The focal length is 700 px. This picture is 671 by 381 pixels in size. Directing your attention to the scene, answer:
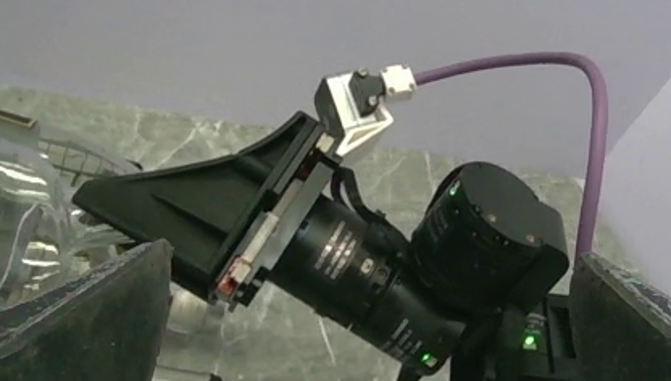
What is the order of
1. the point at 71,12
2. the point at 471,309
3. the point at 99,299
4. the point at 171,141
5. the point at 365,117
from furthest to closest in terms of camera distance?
the point at 171,141 > the point at 71,12 > the point at 365,117 > the point at 471,309 > the point at 99,299

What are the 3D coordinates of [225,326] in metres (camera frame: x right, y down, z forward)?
(-0.105, 0.131, 0.688)

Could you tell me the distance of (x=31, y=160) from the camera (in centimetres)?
50.5

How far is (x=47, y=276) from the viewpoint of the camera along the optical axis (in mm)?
438

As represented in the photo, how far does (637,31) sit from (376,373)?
2.183ft

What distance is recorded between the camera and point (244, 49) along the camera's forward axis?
0.866m

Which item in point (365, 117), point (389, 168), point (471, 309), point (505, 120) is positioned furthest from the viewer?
point (505, 120)

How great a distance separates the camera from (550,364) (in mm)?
367

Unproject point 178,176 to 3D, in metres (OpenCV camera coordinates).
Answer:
(-0.080, -0.007, 0.366)

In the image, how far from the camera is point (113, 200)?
358 millimetres

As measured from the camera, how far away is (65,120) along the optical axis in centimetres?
81.2

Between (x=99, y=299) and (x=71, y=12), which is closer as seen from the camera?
(x=99, y=299)

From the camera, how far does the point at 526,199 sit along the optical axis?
1.138 ft

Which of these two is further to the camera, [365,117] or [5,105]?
[5,105]

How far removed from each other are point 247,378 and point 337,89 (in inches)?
13.69

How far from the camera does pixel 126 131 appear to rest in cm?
83.7

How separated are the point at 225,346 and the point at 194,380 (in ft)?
0.364

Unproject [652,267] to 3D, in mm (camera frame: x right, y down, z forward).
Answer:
(524, 127, 1108)

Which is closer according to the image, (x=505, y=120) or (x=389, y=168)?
(x=389, y=168)

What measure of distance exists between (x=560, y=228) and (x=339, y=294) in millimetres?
119

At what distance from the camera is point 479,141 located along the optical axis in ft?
3.593

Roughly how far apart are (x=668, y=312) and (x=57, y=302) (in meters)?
0.093

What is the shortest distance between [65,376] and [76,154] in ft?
1.557
